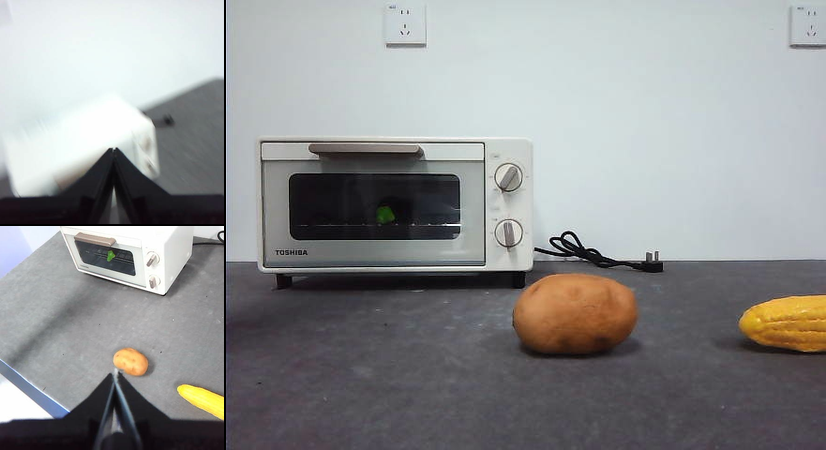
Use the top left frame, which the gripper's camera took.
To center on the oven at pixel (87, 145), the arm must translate left.
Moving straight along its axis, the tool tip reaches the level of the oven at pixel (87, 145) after 13.6 inches.
